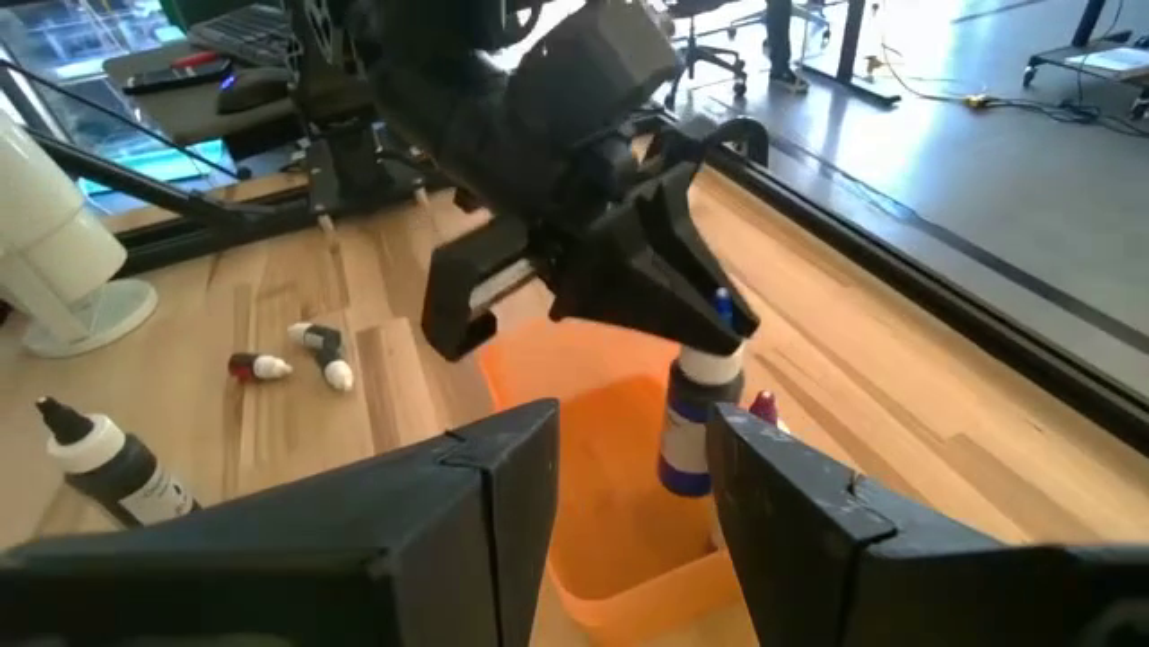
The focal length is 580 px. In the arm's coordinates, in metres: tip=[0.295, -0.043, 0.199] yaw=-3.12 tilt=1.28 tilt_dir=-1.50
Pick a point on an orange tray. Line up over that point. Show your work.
Orange tray: pixel (587, 358)
Spot straight below the gripper: below the image
Offset right in the image ~ -0.037 m
Offset up in the image ~ 0.233 m
Image right, in the arm's axes = (cos(yaw), sin(yaw)) = (cos(-3.12), sin(-3.12)) = (-1.000, -0.022)
Image up, in the arm's axes = (-sin(yaw), cos(yaw)) = (0.022, -1.000)
Move = offset right * image right + offset up * image up = -0.037 * (-1.000, -0.022) + 0.233 * (0.022, -1.000) = (0.042, -0.232) m
Goal = tip + move = (0.295, -0.043) + (0.042, -0.232) = (0.337, -0.275) m
Length of the move = sqrt(0.042**2 + (-0.232)**2) = 0.236 m
Already lined up (within 0.02 m)? 0.236 >= 0.02, so no
